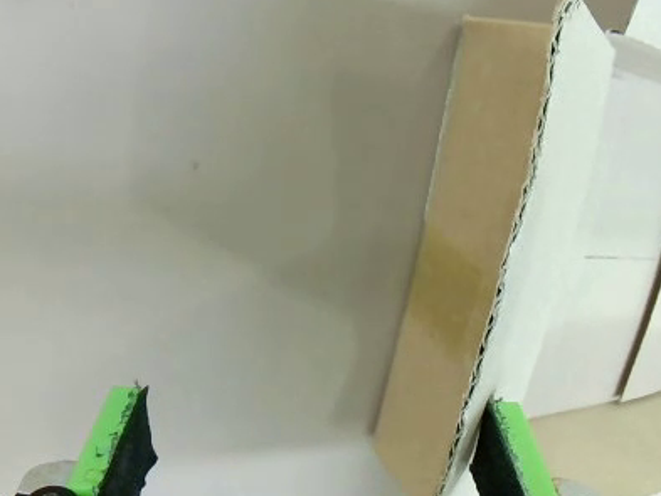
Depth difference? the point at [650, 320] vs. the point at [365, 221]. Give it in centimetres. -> 12.4
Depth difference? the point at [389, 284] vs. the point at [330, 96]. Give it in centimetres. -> 5.0
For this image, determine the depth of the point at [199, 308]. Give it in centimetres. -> 28.7
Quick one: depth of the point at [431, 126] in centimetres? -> 30.2
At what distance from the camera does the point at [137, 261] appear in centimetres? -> 26.6
